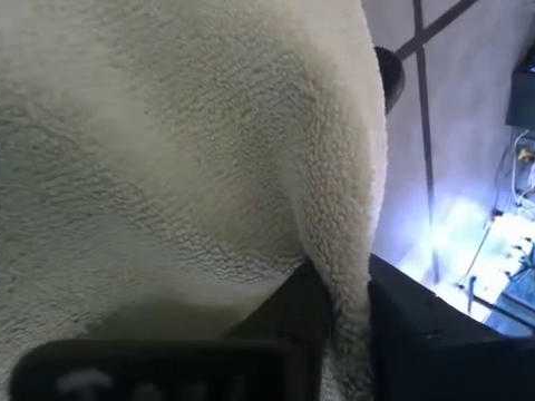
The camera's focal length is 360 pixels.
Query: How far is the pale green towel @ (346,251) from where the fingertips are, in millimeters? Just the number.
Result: 18
